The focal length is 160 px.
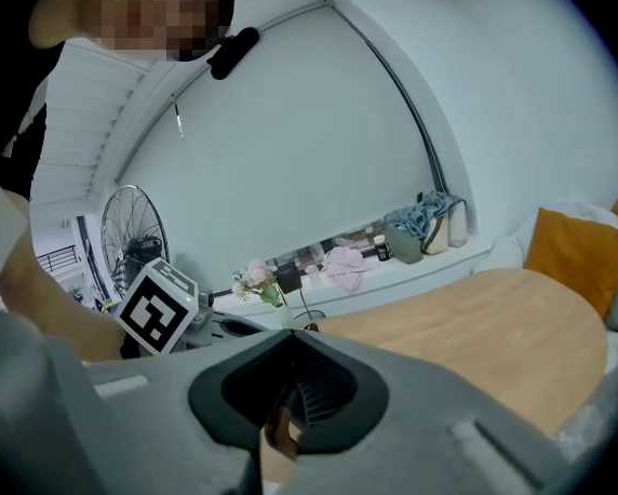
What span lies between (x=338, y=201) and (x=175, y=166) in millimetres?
1520

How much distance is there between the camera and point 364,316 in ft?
1.630

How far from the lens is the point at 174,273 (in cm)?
13.7

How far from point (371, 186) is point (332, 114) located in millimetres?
530

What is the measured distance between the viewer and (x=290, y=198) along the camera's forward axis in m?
1.064

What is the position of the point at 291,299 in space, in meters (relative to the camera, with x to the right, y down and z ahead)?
(-0.110, 0.330, 0.994)

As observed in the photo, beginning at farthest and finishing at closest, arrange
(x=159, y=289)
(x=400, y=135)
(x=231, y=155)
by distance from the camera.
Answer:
1. (x=231, y=155)
2. (x=400, y=135)
3. (x=159, y=289)

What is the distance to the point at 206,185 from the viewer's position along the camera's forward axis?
115.3cm

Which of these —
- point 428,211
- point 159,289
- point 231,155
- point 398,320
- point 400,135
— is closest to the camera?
point 159,289

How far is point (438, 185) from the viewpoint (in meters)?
0.863

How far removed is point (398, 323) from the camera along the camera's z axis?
40.6cm

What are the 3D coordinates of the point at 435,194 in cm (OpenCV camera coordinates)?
(66.0, -27.7, 71.9)

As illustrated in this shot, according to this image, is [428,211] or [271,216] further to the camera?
[271,216]

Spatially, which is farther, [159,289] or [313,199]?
[313,199]

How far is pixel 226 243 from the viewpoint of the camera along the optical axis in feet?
4.089

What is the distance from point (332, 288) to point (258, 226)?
675mm

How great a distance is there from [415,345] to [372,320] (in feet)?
0.523

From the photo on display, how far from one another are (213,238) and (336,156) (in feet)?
3.764

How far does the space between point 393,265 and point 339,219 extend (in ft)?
1.410

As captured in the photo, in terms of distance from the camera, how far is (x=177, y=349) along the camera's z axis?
106 millimetres

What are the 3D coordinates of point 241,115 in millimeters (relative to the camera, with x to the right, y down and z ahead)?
(-484, -991, 963)

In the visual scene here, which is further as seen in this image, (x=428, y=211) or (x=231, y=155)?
(x=231, y=155)

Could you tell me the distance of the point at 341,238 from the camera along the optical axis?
1112 mm
